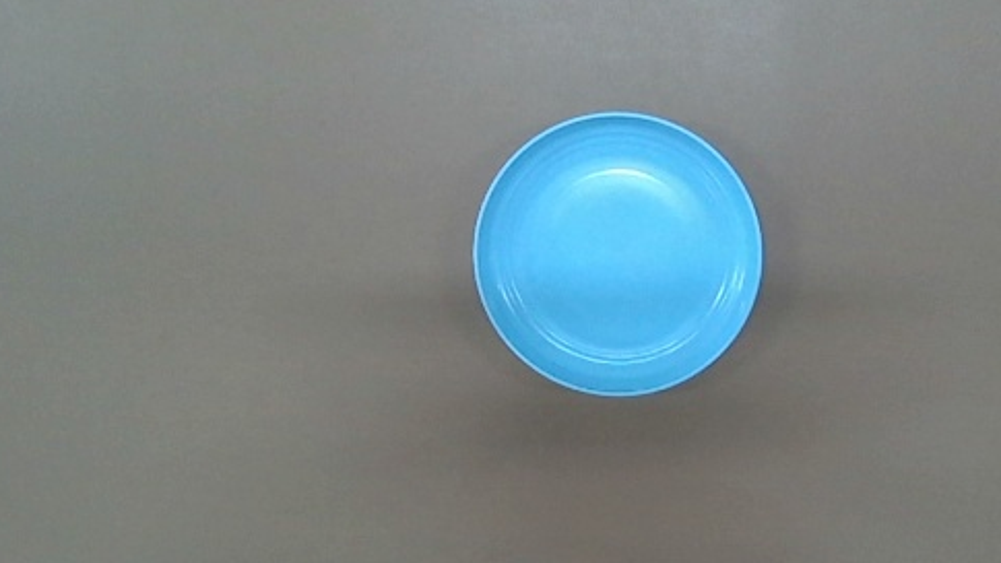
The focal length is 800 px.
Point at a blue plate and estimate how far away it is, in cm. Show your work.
Pixel: (616, 252)
Endpoints: (473, 254), (760, 254)
Apparent span = 760 - 473 = 287 px
Actual span ~ 19.7 cm
Distance = focal length * actual span / apparent span = 800 * 19.7 / 287 = 54.9 cm
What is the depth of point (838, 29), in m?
0.537
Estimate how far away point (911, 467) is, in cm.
59.9
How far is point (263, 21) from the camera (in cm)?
54.5
